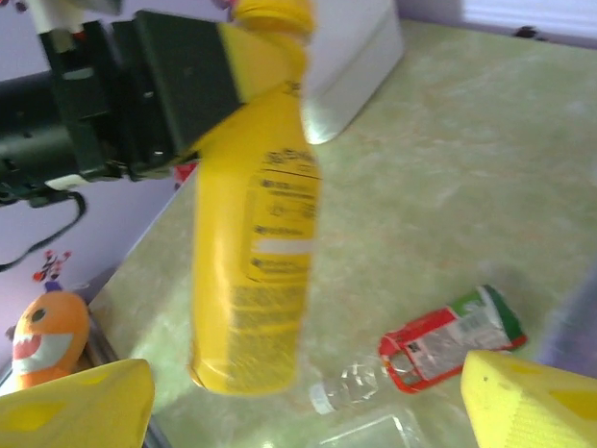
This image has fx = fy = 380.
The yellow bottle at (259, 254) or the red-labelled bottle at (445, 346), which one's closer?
The yellow bottle.

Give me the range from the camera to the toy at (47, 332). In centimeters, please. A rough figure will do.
Approx. 53 cm.

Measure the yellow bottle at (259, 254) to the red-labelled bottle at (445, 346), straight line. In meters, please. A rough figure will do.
Approx. 0.23 m.

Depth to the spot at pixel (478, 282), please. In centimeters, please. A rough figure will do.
Approx. 39 cm.

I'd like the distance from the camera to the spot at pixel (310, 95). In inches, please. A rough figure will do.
Approx. 20 in.

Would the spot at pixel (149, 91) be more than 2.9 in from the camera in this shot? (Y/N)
Y.

